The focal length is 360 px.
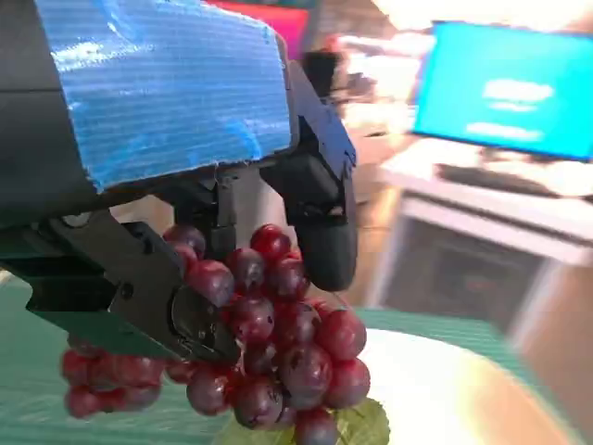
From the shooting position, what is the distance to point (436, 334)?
447 millimetres

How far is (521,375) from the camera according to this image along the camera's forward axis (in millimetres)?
400

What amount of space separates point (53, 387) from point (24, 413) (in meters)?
0.024

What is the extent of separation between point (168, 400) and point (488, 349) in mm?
367

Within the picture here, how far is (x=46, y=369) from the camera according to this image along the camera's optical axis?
29.6cm

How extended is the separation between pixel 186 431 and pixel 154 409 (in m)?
0.033

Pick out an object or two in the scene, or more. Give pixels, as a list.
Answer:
- green leaf [357, 425]

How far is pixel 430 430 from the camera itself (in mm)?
304

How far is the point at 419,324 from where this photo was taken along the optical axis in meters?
0.460

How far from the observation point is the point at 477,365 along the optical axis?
32.4 cm

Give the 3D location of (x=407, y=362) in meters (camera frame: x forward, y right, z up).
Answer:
(0.330, 0.102, -0.126)

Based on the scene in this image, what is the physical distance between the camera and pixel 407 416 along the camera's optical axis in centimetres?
31.2

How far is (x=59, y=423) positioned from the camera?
0.257m

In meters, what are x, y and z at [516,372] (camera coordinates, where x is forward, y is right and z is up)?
(0.404, 0.249, -0.166)
